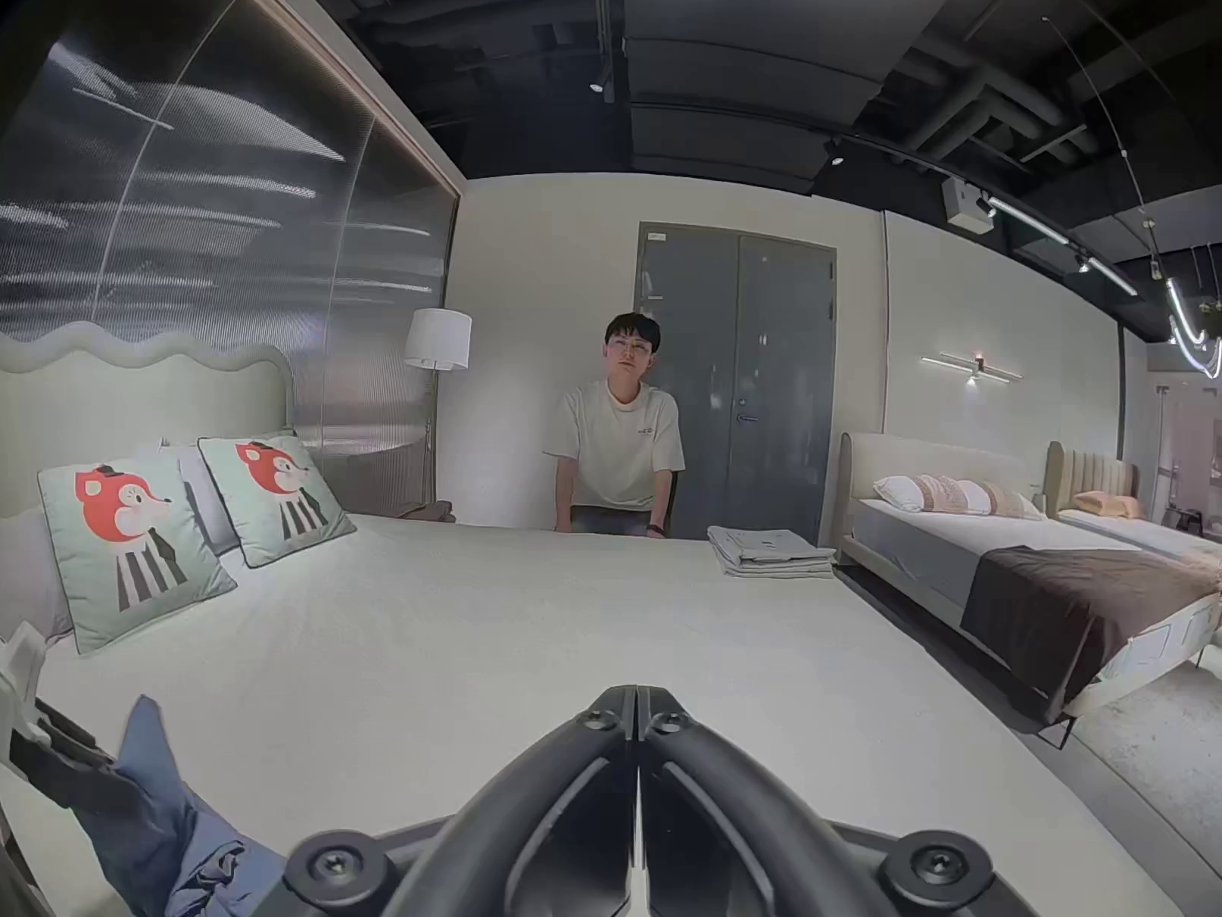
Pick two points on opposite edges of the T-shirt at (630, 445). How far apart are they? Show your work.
Actual span ≈ 45.8 cm
Edges: (551, 438), (681, 451)
Span in the image = √((681 − 551)² + (451 − 438)²) = 131 px
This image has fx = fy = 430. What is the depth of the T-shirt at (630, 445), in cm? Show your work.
Distance from the camera = focal length × actual span / span in the image = 430 × 45.8 / 131 = 150.3 cm
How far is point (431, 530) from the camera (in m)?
1.240
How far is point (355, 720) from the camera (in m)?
0.392
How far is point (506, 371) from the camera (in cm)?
270.2
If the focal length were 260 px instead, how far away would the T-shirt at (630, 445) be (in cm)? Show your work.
Distance from the camera = focal length × actual span / span in the image = 260 × 45.8 / 131 = 90.9 cm
